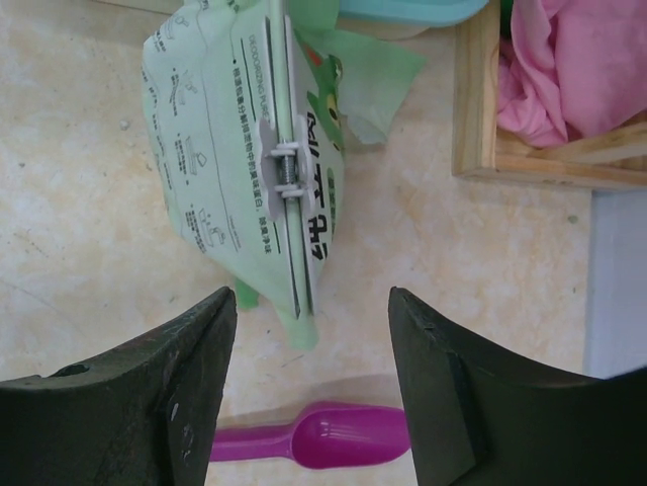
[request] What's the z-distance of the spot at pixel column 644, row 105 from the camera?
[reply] 0.379 meters.
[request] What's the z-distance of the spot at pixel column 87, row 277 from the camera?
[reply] 0.350 meters.
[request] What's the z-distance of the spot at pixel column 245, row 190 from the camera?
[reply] 0.225 meters.
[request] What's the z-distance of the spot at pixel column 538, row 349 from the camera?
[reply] 0.474 meters.
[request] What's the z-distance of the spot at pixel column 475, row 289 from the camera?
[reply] 0.450 meters.
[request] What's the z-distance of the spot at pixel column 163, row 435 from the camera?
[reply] 0.079 meters.
